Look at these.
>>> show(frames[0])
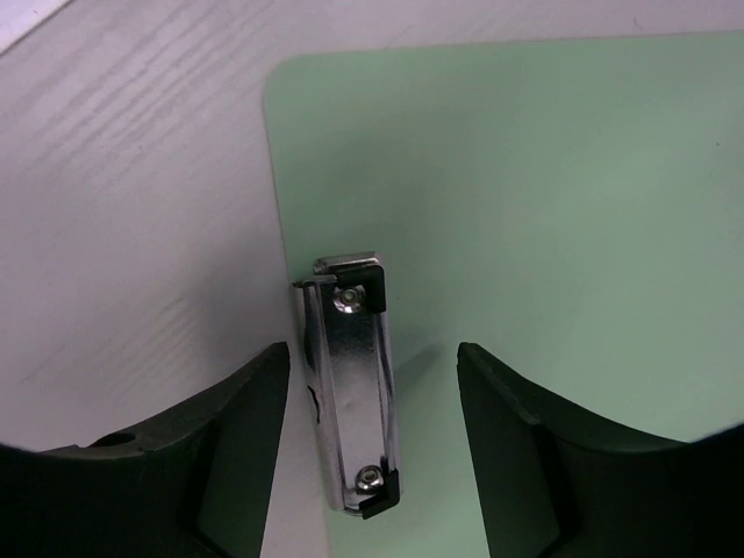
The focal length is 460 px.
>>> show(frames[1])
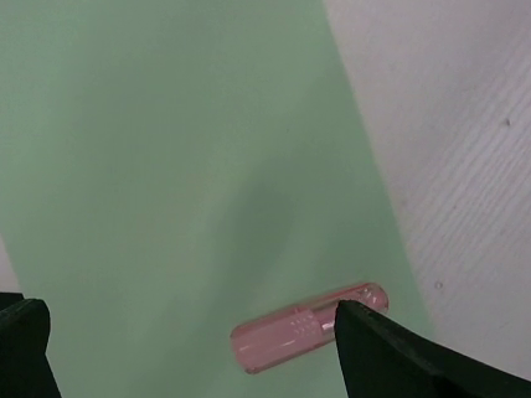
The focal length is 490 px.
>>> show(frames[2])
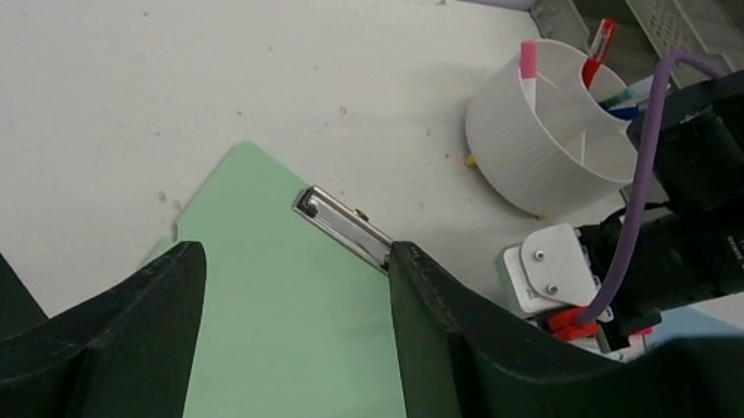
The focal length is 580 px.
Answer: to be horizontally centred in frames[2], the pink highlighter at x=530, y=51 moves left.
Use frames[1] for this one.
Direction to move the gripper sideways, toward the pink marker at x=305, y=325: right.
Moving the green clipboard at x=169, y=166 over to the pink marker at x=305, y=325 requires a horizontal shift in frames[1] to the right.
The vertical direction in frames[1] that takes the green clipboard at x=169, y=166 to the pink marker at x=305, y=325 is down.
